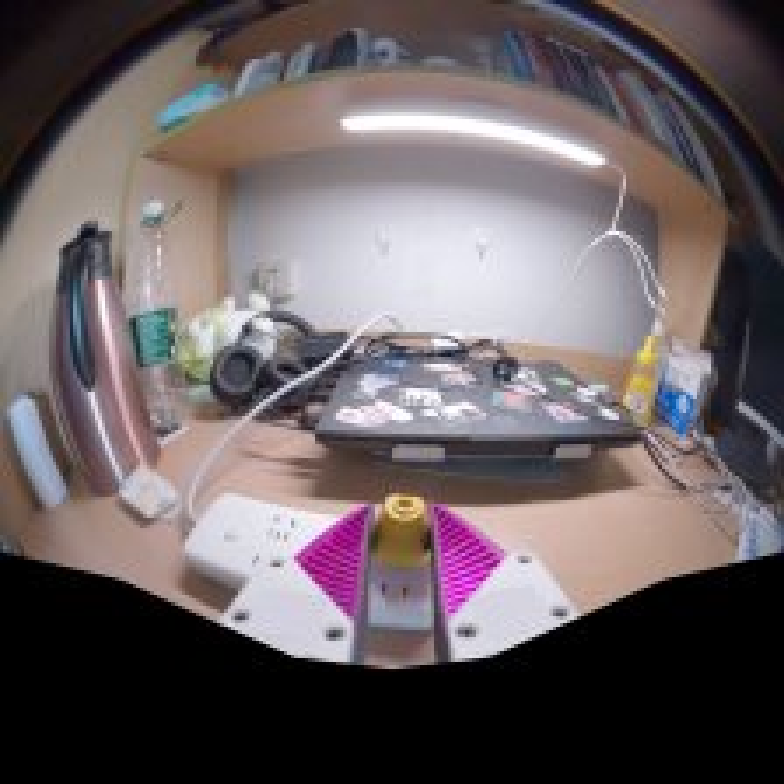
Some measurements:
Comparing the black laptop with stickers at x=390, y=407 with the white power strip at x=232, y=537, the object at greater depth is the black laptop with stickers.
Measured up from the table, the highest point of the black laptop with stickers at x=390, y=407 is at 6.2 centimeters.
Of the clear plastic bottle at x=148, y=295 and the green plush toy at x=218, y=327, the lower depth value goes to the clear plastic bottle.
